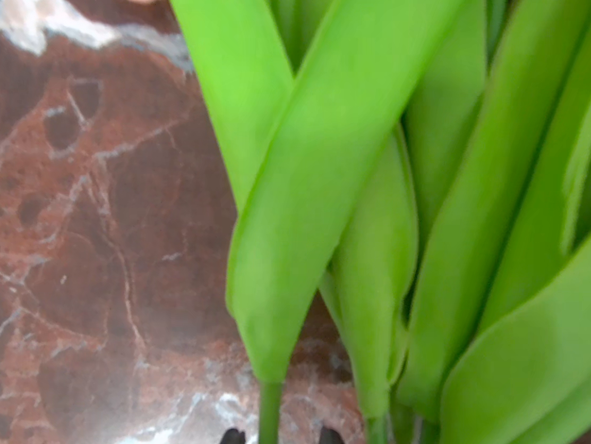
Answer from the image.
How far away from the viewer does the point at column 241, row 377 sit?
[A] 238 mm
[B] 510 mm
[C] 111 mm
C

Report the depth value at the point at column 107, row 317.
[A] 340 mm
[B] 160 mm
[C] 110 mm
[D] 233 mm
C

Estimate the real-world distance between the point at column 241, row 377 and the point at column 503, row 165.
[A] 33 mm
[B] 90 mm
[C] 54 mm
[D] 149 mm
B

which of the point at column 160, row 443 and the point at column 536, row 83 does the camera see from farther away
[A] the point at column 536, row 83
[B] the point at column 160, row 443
B

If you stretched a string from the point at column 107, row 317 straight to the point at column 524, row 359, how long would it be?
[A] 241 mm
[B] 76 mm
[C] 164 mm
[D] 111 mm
D

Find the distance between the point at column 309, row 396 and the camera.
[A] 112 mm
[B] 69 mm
A

